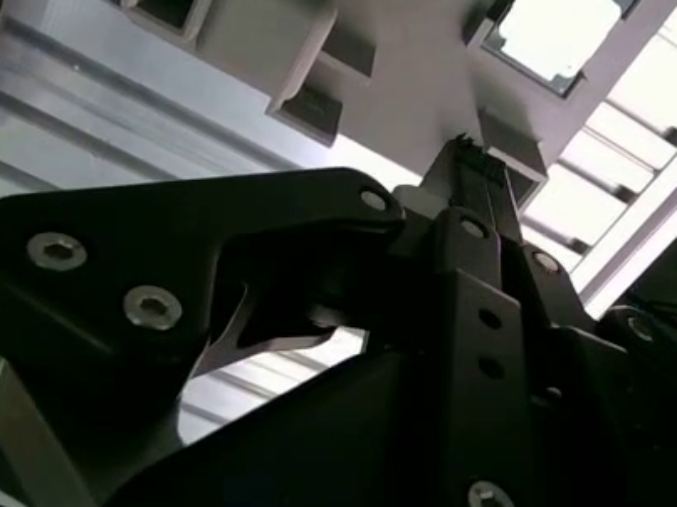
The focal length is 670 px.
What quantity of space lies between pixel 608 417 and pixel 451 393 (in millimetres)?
22

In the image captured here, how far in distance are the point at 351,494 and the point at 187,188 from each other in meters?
0.052

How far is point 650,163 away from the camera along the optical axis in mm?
332

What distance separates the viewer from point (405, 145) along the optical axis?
1.093 ft

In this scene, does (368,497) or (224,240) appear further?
(224,240)

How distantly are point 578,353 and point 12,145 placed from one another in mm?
344

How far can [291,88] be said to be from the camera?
0.593 feet

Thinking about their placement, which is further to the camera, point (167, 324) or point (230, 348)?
point (230, 348)

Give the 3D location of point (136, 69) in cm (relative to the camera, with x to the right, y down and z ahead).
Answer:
(-9.7, -9.0, 33.1)

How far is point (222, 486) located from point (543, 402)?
0.166 ft

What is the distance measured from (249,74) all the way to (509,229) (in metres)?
0.083

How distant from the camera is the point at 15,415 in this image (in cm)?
8.0

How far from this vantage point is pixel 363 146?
0.337m

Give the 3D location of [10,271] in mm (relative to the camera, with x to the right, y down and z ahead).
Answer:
(-36, 2, 77)

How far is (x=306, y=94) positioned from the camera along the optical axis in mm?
311

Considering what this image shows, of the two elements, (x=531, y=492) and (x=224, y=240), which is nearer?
(x=531, y=492)

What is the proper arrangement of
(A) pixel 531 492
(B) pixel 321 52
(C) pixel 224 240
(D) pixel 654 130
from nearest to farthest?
(A) pixel 531 492 → (C) pixel 224 240 → (B) pixel 321 52 → (D) pixel 654 130

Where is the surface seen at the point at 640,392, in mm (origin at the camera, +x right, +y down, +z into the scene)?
(43, 20, 90)

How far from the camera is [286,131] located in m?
0.342

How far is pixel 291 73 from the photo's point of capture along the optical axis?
17.6 cm

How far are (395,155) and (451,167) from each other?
185mm

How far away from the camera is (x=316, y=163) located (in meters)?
0.351

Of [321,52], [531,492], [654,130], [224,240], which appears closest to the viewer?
[531,492]
